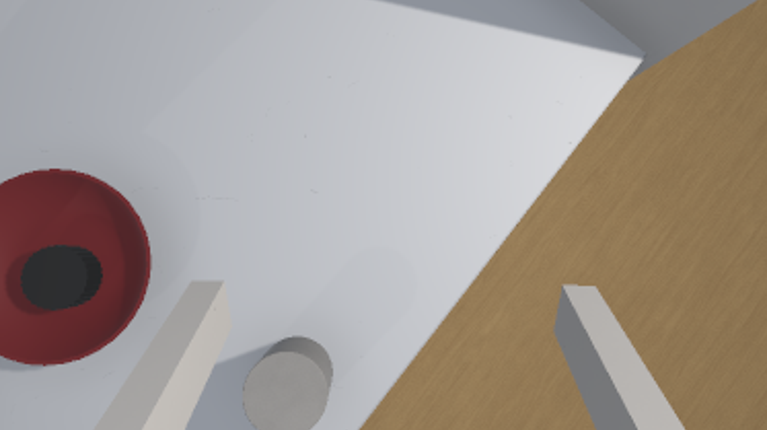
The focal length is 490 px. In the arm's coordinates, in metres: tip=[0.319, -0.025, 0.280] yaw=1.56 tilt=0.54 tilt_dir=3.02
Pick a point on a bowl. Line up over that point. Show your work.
Bowl: pixel (31, 227)
Where the gripper would land: (372, 267)
Offset right in the image ≈ -0.246 m
Offset up in the image ≈ 0.026 m
Image right, in the arm's axes = (cos(yaw), sin(yaw)) = (cos(1.56), sin(1.56)) = (0.011, 1.000)
Image up, in the arm's axes = (-sin(yaw), cos(yaw)) = (-1.000, 0.011)
Move = offset right × image right + offset up × image up = -0.246 × (0.011, 1.000) + 0.026 × (-1.000, 0.011) = (-0.029, -0.246) m
Target = tip + move = (0.319, -0.025) + (-0.029, -0.246) = (0.290, -0.271) m
Length of the move = √((-0.029)² + (-0.246)²) = 0.248 m
Already lined up (within 0.02 m)? 0.248 ≥ 0.02, so no
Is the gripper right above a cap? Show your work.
Cap: pixel (60, 276)
Where the gripper would land: (372, 267)
Offset right in the image ≈ -0.213 m
Offset up in the image ≈ -0.008 m
Image right, in the arm's axes = (cos(yaw), sin(yaw)) = (cos(1.56), sin(1.56)) = (0.011, 1.000)
Image up, in the arm's axes = (-sin(yaw), cos(yaw)) = (-1.000, 0.011)
Move = offset right × image right + offset up × image up = -0.213 × (0.011, 1.000) + (-0.008) × (-1.000, 0.011) = (0.006, -0.213) m
Target = tip + move = (0.319, -0.025) + (0.006, -0.213) = (0.325, -0.238) m
Length of the move = √(0.006² + (-0.213)²) = 0.213 m
Lined up (within 0.02 m)? 0.213 ≥ 0.02, so no
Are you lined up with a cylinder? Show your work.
Cylinder: pixel (288, 387)
Where the gripper would land: (372, 267)
Offset right in the image ≈ -0.052 m
Offset up in the image ≈ -0.074 m
Image right, in the arm's axes = (cos(yaw), sin(yaw)) = (cos(1.56), sin(1.56)) = (0.011, 1.000)
Image up, in the arm's axes = (-sin(yaw), cos(yaw)) = (-1.000, 0.011)
Move = offset right × image right + offset up × image up = -0.052 × (0.011, 1.000) + (-0.074) × (-1.000, 0.011) = (0.073, -0.053) m
Target = tip + move = (0.319, -0.025) + (0.073, -0.053) = (0.392, -0.078) m
Length of the move = √(0.073² + (-0.053)²) = 0.090 m
Lined up (within 0.02 m)? 0.090 ≥ 0.02, so no
